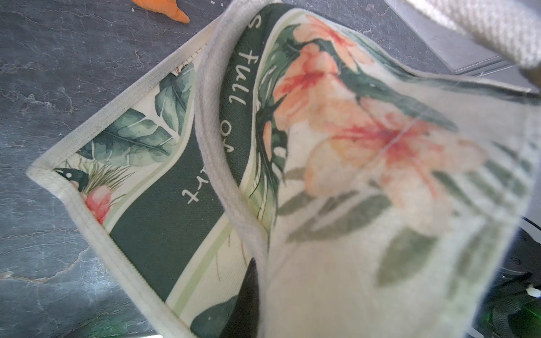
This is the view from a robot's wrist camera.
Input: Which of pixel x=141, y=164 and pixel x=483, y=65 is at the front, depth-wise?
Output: pixel x=141, y=164
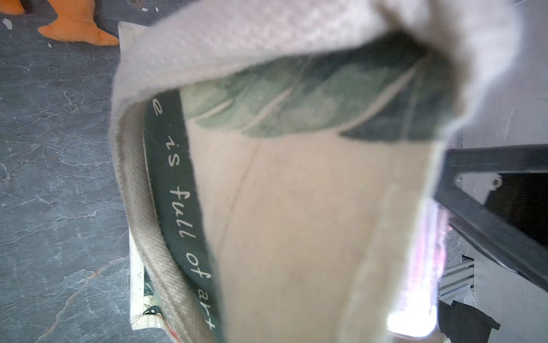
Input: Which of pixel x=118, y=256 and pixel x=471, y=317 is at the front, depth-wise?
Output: pixel x=118, y=256
